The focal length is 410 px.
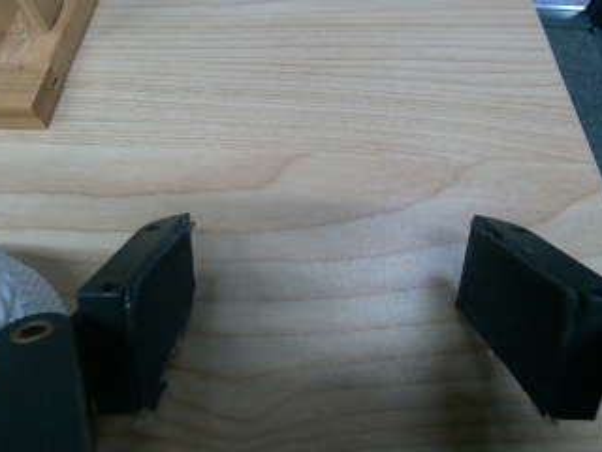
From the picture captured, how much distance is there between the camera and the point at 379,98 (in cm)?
14.1

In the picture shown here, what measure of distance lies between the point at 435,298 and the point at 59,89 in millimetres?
137

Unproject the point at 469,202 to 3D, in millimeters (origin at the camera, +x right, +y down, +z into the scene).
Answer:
(49, -7, 122)

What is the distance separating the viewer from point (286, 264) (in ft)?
0.359

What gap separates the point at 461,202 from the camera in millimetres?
122

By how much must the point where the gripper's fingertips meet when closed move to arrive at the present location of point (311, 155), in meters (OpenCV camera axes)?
(-0.002, -0.031, 0.015)

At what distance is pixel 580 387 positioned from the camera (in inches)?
2.57

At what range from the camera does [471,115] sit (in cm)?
13.9

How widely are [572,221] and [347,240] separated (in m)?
0.066

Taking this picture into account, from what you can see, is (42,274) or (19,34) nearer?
(42,274)

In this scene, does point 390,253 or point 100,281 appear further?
point 390,253

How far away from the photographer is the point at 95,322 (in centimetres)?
6.2

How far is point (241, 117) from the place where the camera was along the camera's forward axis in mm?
134

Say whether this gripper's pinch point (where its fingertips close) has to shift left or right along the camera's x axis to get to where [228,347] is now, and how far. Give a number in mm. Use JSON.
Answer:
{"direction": "left", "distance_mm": 22}

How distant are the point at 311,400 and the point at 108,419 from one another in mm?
43

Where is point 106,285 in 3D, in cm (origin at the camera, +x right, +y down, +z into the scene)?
(-3.1, 0.9, 6.3)

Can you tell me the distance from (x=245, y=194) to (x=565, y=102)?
0.116 metres

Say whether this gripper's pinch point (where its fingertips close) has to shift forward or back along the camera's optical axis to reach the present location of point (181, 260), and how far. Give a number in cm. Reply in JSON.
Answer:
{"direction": "back", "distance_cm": 2.7}

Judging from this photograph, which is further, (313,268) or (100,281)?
(313,268)

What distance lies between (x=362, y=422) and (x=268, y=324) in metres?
0.031

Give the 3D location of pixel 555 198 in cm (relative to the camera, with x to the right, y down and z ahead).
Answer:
(7.6, -0.8, 12.4)

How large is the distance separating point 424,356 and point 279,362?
3.5 cm

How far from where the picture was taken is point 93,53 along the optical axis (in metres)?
0.147

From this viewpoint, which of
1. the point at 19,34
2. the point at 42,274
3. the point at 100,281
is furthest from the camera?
the point at 19,34

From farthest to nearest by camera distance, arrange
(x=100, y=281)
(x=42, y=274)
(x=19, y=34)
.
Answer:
(x=19, y=34) > (x=42, y=274) > (x=100, y=281)

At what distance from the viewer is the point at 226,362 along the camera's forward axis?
9.6 cm

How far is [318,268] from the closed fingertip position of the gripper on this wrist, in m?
0.004
